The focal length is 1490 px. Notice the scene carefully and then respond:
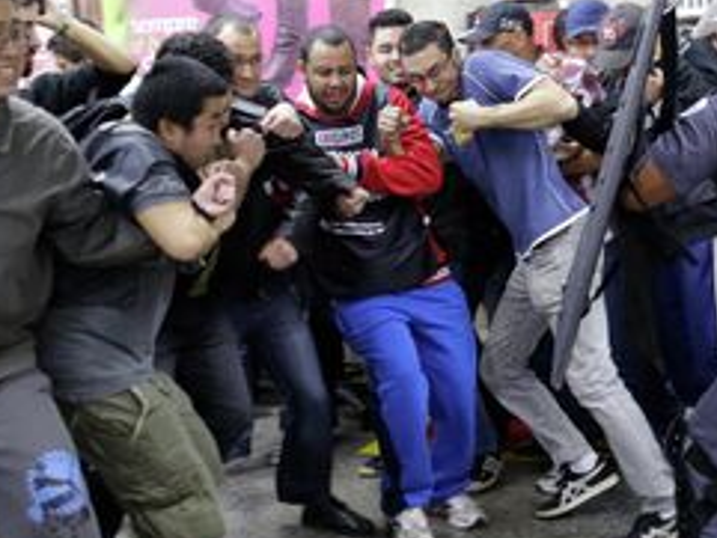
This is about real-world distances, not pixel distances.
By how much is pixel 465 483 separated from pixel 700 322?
3.84 feet

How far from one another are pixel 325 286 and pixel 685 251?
1235 mm

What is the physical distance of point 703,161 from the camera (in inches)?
152

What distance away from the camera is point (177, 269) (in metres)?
4.06

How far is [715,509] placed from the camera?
373 cm

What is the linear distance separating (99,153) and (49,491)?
2.70 ft

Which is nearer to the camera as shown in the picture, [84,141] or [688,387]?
[84,141]

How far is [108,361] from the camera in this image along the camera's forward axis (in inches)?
148

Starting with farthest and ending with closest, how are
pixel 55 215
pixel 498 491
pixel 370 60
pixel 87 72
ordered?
pixel 370 60 > pixel 498 491 > pixel 87 72 > pixel 55 215

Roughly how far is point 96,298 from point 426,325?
62.6 inches

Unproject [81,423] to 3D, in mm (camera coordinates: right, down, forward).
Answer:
(-667, 377, 3746)

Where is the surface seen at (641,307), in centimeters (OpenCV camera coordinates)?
(84, 11, 436)

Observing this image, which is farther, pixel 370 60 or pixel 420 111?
pixel 370 60

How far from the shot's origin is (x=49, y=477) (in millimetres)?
3481

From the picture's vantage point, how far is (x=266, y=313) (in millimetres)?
4964

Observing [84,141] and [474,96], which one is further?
[474,96]

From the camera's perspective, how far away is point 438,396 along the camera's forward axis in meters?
5.18

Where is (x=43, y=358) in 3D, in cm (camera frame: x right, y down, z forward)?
(-76, 22, 374)

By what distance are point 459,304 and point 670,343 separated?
0.97 m

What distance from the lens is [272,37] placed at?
8166 millimetres

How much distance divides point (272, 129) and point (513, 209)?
99 cm

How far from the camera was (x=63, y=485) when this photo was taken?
137 inches

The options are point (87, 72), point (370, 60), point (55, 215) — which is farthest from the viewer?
point (370, 60)
